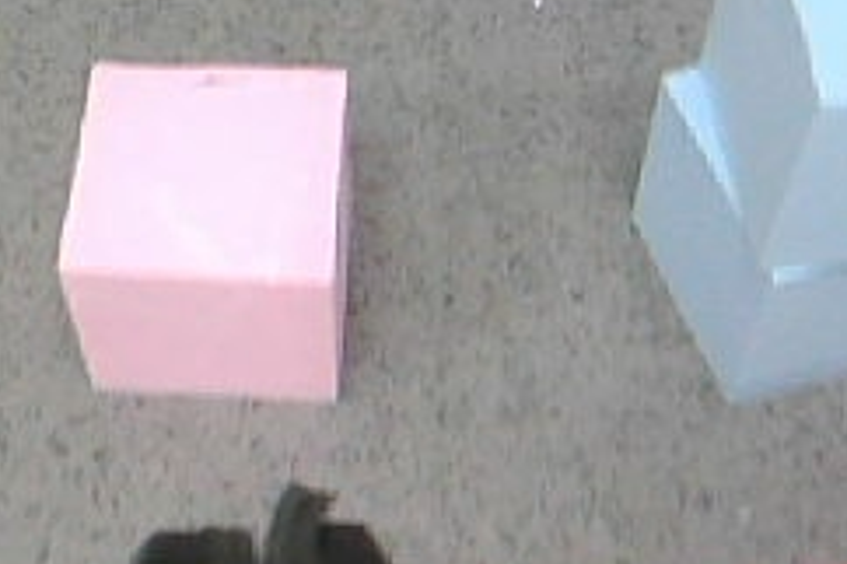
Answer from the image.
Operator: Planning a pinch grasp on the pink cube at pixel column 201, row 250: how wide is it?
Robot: Roughly 0.064 m.
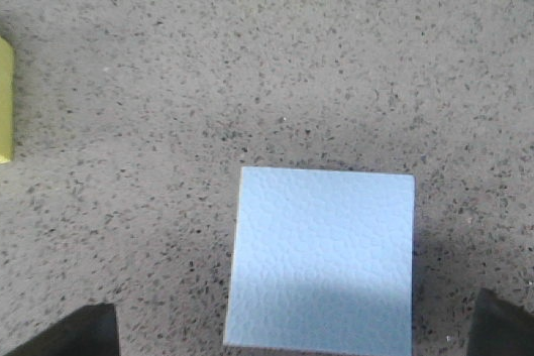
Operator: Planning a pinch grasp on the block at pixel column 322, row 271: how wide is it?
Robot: Roughly 0.059 m.
